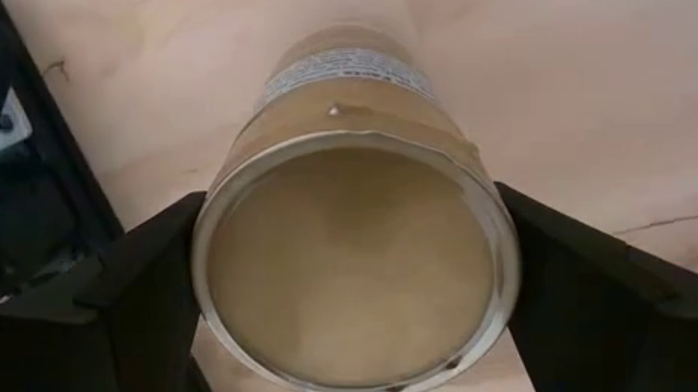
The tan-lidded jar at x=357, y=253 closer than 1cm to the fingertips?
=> No.
